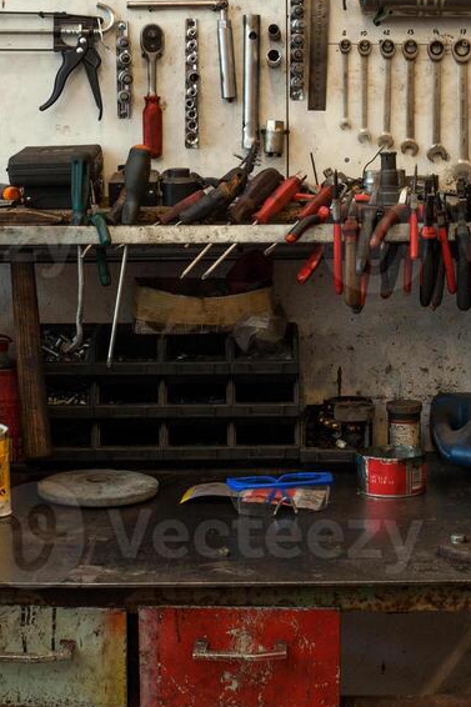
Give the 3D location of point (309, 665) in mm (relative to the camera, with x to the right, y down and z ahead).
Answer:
(102, 427, 1654)

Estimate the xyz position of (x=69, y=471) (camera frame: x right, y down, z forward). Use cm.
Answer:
(-29, 20, 208)

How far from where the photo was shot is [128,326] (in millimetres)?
2181

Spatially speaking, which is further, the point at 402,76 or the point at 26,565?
the point at 402,76

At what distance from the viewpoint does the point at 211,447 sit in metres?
2.06

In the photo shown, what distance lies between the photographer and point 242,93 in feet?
7.01

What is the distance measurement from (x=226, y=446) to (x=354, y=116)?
0.65m

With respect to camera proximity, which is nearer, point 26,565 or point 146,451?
point 26,565

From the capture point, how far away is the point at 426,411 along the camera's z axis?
2.28 meters

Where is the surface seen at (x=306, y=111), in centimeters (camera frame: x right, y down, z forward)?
(13, -45, 214)

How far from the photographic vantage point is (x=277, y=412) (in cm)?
202

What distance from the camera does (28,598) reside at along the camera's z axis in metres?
1.65

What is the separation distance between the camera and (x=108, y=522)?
1887 millimetres

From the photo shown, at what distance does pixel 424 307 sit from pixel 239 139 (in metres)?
0.47

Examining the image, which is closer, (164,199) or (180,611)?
(180,611)

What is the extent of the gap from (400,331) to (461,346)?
0.12 metres

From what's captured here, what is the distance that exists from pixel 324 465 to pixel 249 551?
36 centimetres

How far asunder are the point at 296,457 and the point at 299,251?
1.19 ft

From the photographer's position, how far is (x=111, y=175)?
7.12ft

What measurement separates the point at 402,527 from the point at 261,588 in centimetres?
31

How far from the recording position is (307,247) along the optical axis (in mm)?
1979
